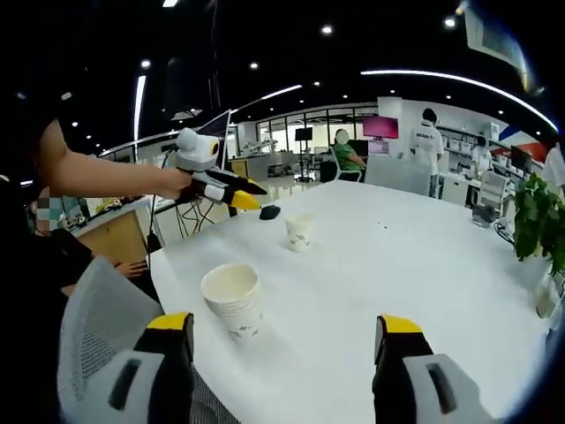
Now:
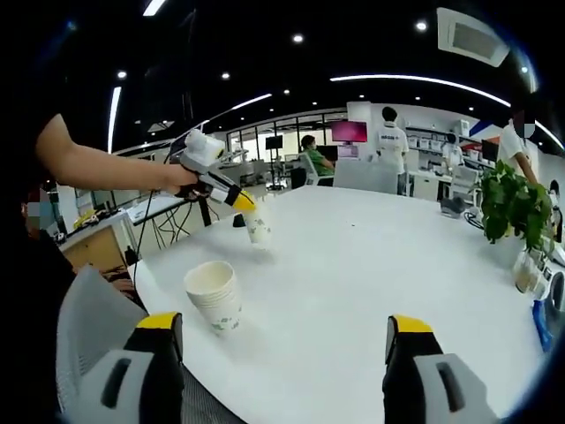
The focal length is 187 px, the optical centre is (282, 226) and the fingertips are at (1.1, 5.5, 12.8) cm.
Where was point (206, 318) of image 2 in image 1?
[223, 324]
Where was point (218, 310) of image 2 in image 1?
[237, 319]
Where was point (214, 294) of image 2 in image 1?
[234, 303]
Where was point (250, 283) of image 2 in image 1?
[274, 285]
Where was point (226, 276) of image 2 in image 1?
[248, 283]
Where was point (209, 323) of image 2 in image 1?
[227, 329]
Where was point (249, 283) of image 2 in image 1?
[273, 285]
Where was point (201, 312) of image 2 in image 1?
[219, 318]
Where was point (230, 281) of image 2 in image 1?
[253, 290]
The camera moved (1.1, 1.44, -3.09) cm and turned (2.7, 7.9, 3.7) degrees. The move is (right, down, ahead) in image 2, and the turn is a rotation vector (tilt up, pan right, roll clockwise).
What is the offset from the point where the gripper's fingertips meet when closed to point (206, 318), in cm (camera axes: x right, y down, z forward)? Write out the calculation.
In image 1: (223, 324)
Lens distortion: large, but it has little effect on this depth
Without the rotation = (223, 324) rotated by (-2.7, -7.9, -3.7) degrees = (199, 346)
Disparity in y = 346 − 318 = 28 px
Pixels from centre = 346 − 226 = 120 px
Depth = (focal length × move down − pixels from centre × move ahead) ÷ disparity = (187 × 1.44 − 120 × (-3.09)) ÷ 28 = (269.28 − (-370.8)) ÷ 28 = 640.08 ÷ 28 = 22.9 cm
Right of the camera ≈ -11.1 cm
Down from the camera ≈ 13.3 cm
Offset = (right, down, depth) − fingertips = (-11.1, 13.3, 22.9) − (1.1, 5.5, 12.8) = (-12.2, 7.8, 10.1) cm
Would the fingertips close on that exact spot? no
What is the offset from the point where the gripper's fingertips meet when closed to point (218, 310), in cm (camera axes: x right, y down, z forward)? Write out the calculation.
In image 1: (237, 319)
Lens distortion: large, but it has little effect on this depth
Without the rotation = (237, 319) rotated by (-2.7, -7.9, -3.7) degrees = (214, 338)
Disparity in y = 338 − 310 = 28 px
Pixels from centre = 338 − 226 = 112 px
Depth = (focal length × move down − pixels from centre × move ahead) ÷ disparity = (187 × 1.44 − 112 × (-3.09)) ÷ 28 = (269.28 − (-346.08)) ÷ 28 = 615.36 ÷ 28 = 22.0 cm
Right of the camera ≈ -8.6 cm
Down from the camera ≈ 11.3 cm
Offset = (right, down, depth) − fingertips = (-8.6, 11.3, 22.0) − (1.1, 5.5, 12.8) = (-9.7, 5.8, 9.2) cm
Would the fingertips close on that exact spot? no
